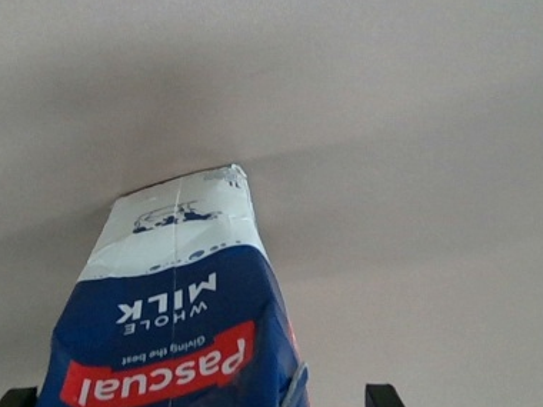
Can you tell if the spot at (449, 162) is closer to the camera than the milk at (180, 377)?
No

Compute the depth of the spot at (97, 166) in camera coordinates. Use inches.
Roughly 11.5 inches

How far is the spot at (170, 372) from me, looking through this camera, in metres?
Roughly 0.142 metres

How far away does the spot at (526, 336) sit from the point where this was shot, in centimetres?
Roughly 37.4 centimetres

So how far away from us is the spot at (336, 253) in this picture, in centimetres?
Roughly 33.1 centimetres

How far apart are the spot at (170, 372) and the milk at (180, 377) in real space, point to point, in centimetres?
Roughly 0.4 centimetres

